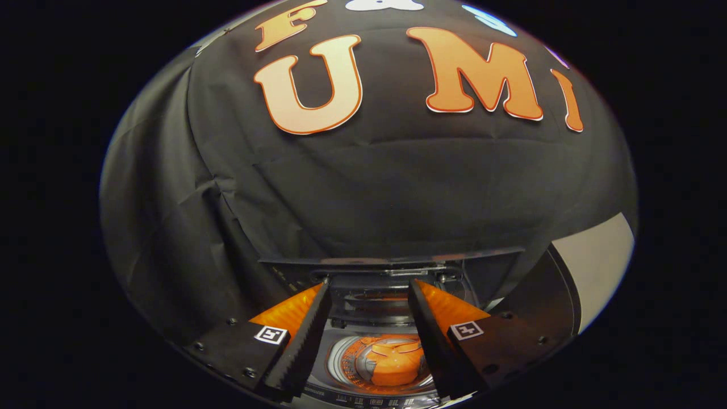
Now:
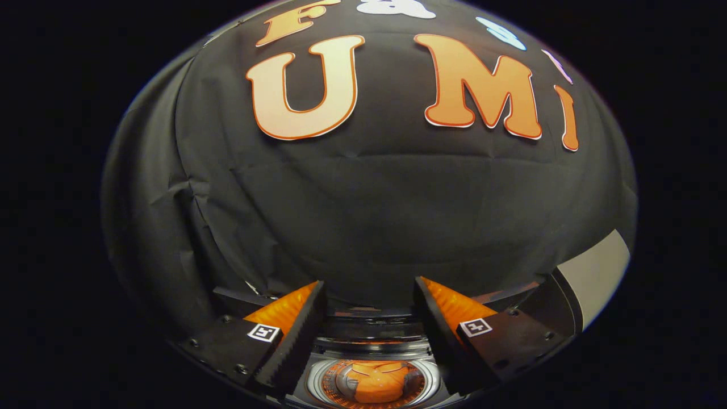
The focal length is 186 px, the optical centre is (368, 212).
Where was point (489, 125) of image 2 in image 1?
[489, 108]
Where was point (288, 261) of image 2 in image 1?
[313, 245]
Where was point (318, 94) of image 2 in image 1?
[327, 91]
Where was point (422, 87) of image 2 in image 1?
[421, 78]
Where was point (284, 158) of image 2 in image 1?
[303, 150]
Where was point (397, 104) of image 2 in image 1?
[400, 95]
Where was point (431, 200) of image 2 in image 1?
[441, 181]
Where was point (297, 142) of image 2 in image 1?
[313, 135]
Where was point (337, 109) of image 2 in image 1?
[346, 104]
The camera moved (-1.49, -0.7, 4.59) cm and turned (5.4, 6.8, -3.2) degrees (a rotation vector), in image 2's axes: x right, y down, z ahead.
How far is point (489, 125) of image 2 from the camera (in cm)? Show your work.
Match in image 1: (489, 108)
Lens distortion: too large to triangulate
Estimated depth ≈ 31.5 cm
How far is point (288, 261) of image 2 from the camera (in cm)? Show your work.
Match in image 1: (313, 245)
Lens distortion: too large to triangulate
Estimated depth ≈ 61.2 cm
